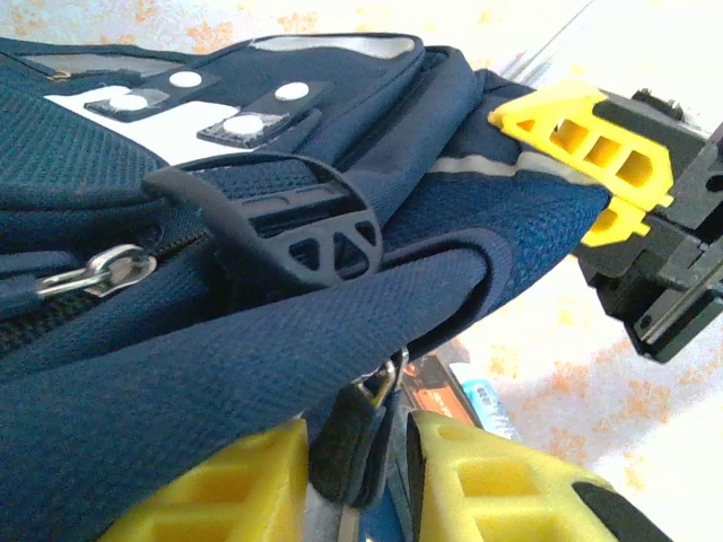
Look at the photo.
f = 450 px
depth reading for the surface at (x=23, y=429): 5cm
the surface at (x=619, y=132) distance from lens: 14cm
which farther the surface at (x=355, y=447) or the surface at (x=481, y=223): the surface at (x=481, y=223)
